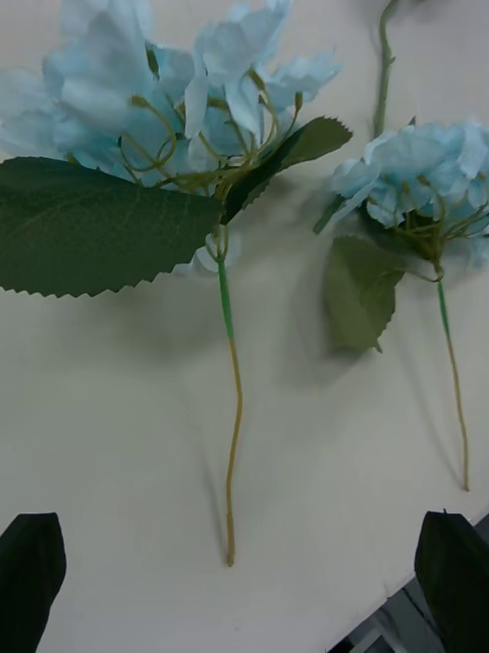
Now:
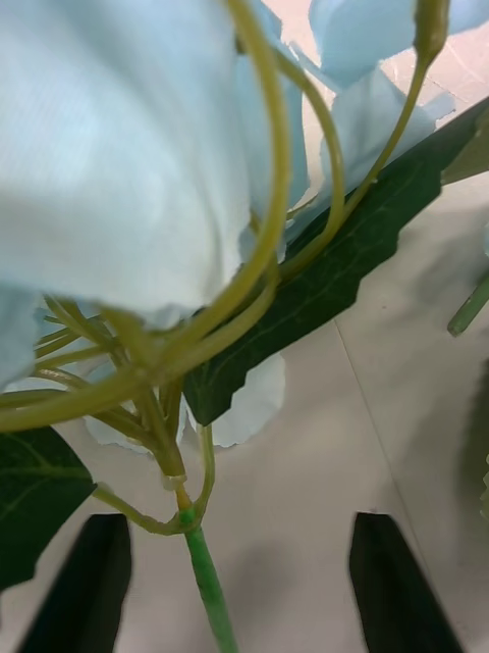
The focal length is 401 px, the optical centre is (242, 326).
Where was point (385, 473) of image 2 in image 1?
[286, 296]
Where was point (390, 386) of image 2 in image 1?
[288, 254]
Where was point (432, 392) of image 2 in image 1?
[306, 259]
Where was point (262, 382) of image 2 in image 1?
[231, 245]
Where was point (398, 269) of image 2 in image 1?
[291, 200]
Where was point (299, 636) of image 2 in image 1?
[247, 373]
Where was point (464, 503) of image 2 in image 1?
[321, 314]
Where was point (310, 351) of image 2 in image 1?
[252, 233]
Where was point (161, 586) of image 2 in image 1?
[183, 342]
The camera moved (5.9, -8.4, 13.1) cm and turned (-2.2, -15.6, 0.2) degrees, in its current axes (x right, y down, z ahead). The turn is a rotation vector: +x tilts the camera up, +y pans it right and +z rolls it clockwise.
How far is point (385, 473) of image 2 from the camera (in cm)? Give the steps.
Match in image 1: (286, 296)
Lens distortion: small
With the camera's turn undone = (286, 296) rotated by (2.2, 15.6, -0.2) degrees = (403, 277)
Shift in y = 277 - 473 = -196 px
Pixels from centre = 277 - 326 = -49 px
Depth = (focal length × move down - pixels from centre × move ahead) / shift = (401 × (-8.4) - (-49) × 13.1) / (-196) = (-3368.4 - (-641.9)) / (-196) = -2726.5 / (-196) = 13.9 cm
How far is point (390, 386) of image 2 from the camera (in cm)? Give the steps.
Match in image 1: (288, 254)
Lens distortion: small
With the camera's turn undone = (288, 254) rotated by (2.2, 15.6, -0.2) degrees = (406, 232)
Shift in y = 232 - 386 = -154 px
Pixels from centre = 232 - 326 = -94 px
Depth = (focal length × move down - pixels from centre × move ahead) / shift = (401 × (-8.4) - (-94) × 13.1) / (-154) = (-3368.4 - (-1231.4)) / (-154) = -2137 / (-154) = 13.9 cm
